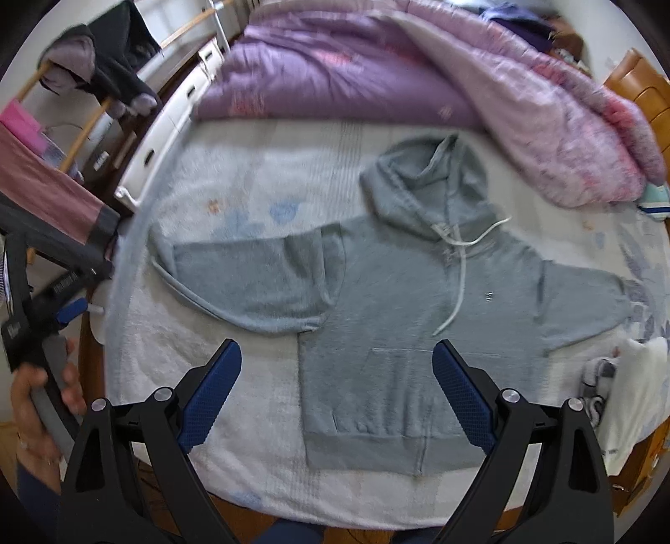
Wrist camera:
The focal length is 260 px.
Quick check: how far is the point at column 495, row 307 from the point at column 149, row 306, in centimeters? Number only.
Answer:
68.7
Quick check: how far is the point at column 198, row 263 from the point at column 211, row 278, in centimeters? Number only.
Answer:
4.7
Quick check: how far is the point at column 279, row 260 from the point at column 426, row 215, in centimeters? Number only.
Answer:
28.6
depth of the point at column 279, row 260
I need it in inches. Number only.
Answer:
17.9
